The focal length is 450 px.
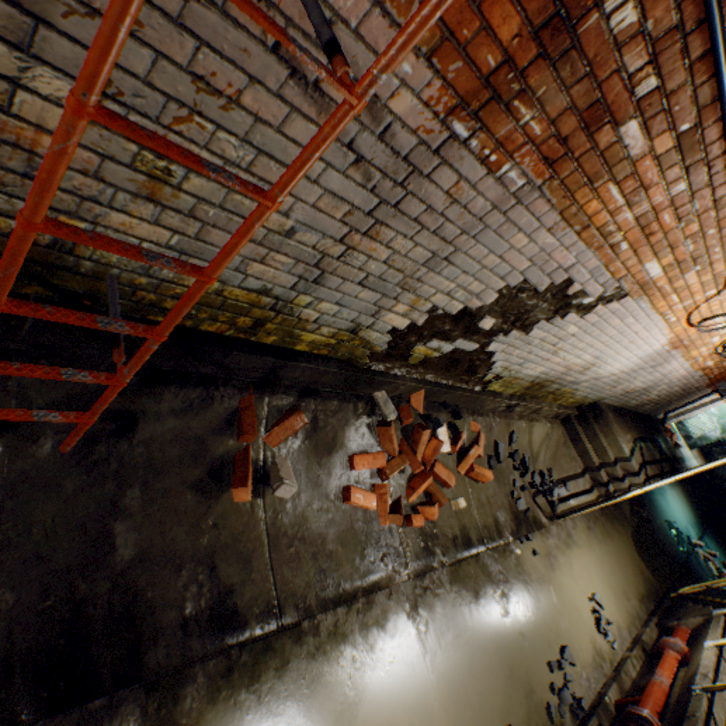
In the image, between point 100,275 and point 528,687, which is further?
point 528,687

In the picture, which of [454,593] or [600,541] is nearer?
[454,593]

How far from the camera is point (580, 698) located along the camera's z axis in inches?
165

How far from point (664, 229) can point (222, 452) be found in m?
3.01

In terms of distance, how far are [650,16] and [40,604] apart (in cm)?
306

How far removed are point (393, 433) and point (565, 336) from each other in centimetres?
184

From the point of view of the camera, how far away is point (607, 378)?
19.5ft

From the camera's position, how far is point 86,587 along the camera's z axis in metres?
1.88

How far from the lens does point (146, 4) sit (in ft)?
3.72

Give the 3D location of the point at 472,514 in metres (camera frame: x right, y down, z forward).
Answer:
(1.08, 1.50, 4.34)

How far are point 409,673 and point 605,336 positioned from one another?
3443mm

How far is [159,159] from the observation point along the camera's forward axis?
148cm

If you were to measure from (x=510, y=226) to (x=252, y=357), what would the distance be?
155 cm

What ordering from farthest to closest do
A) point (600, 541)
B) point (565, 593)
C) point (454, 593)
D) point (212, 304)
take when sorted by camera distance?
point (600, 541) > point (565, 593) > point (454, 593) > point (212, 304)

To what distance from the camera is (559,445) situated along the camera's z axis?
645 cm

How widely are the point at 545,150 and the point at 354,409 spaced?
81.0 inches

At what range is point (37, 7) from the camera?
1.08 m

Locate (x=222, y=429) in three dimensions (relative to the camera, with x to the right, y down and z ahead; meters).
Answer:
(-0.79, 0.38, 2.53)

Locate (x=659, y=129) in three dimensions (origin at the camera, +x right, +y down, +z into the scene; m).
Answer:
(1.31, -1.02, 2.00)

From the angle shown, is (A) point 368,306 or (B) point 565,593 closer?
(A) point 368,306

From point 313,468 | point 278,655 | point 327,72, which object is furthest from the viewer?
point 313,468

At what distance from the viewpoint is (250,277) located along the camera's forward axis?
210cm

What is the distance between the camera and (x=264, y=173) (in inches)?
64.8
